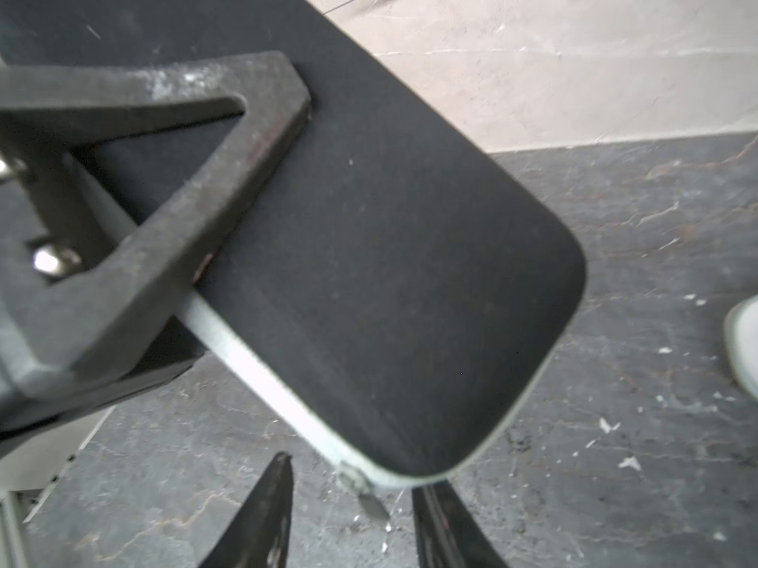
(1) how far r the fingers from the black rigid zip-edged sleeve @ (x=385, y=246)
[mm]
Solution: Close to 62 millimetres.
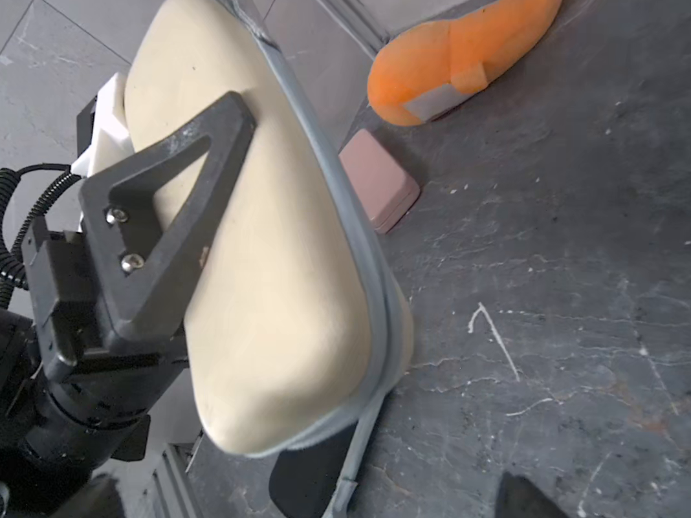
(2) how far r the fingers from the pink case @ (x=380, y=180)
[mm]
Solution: Close to 431 millimetres.
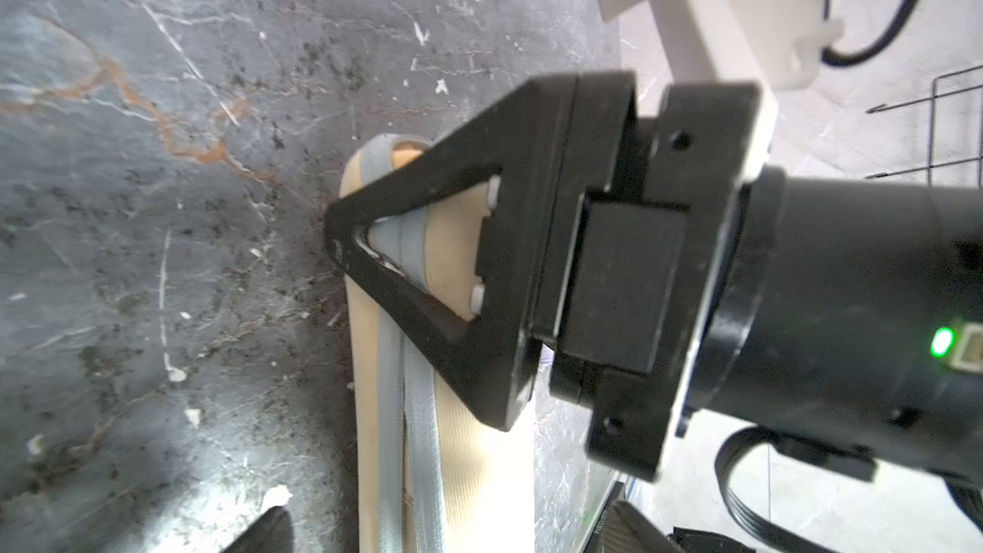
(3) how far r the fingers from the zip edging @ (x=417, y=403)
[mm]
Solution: Close to 34 millimetres.
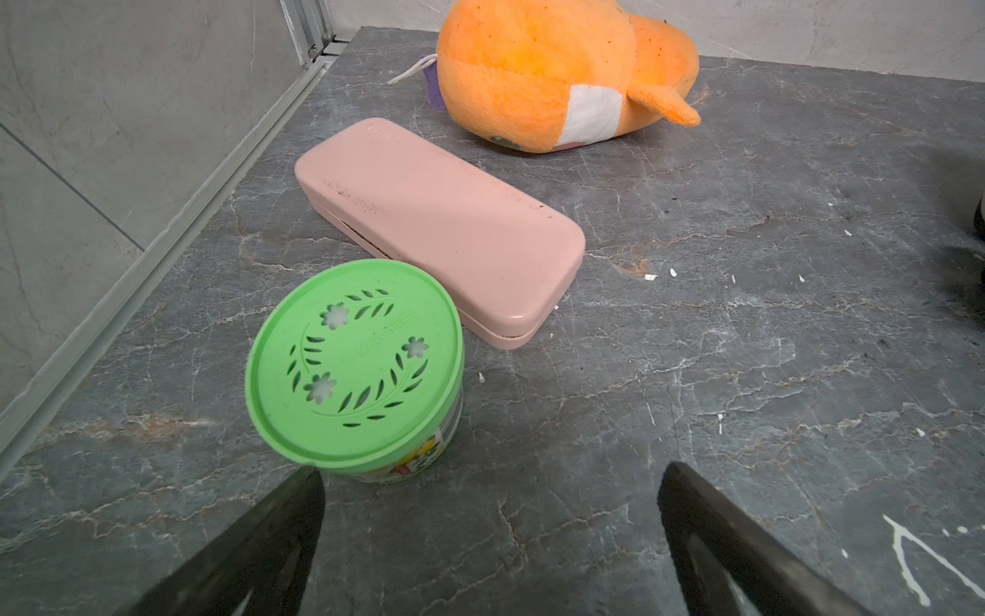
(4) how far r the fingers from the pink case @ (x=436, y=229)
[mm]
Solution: Close to 114 millimetres.
